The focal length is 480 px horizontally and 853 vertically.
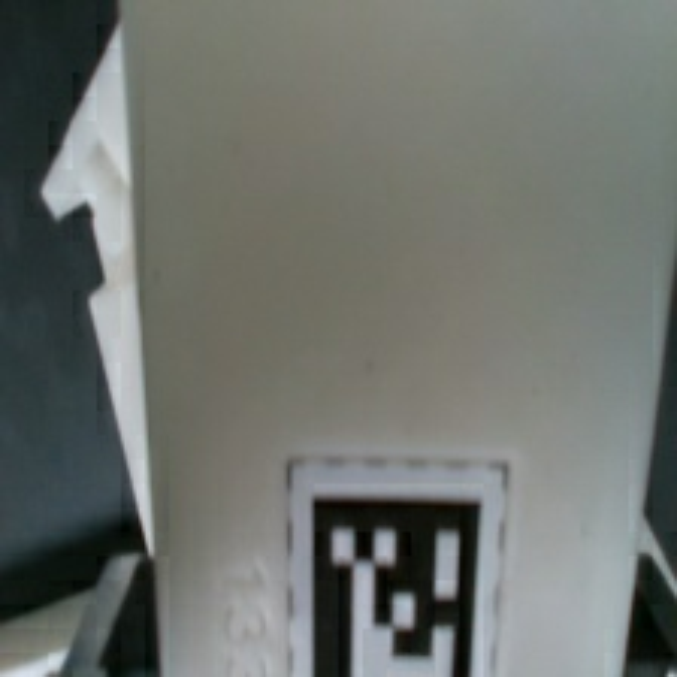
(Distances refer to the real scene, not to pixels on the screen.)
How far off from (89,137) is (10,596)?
164mm

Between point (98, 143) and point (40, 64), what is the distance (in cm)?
3.2

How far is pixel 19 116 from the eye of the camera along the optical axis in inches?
8.78

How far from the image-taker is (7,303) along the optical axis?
0.241 m

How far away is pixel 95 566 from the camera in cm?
26.6

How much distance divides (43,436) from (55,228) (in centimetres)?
6.6

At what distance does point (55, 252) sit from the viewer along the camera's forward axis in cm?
23.4

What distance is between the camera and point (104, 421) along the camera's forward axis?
249 millimetres

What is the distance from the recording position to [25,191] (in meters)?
0.229

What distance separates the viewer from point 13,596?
274 mm

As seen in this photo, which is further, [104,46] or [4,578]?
[4,578]

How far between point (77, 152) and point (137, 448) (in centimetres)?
8.7

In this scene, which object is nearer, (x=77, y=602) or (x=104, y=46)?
(x=104, y=46)

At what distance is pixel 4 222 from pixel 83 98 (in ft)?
0.187

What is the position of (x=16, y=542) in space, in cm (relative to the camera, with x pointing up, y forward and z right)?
(-6.6, 26.7, -18.3)

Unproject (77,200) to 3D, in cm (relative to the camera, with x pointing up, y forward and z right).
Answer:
(3.5, 22.8, -12.7)

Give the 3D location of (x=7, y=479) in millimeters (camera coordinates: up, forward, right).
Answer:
(-45, 260, -183)

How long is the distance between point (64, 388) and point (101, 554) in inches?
2.21

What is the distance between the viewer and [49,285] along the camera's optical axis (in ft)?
0.779

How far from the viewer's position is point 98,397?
0.247 meters
